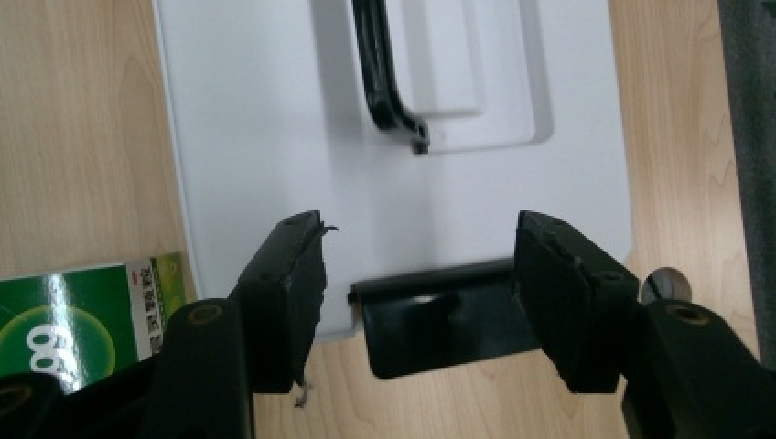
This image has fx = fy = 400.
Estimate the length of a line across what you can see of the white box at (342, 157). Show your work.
Physical size: about 17.2 cm
Endpoints: (180, 176), (620, 127)
Size in pixels = sqrt((620 - 180)^2 + (176 - 127)^2) = 443 px
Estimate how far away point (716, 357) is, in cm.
5.8
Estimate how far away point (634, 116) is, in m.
0.326
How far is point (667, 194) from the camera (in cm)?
33.1
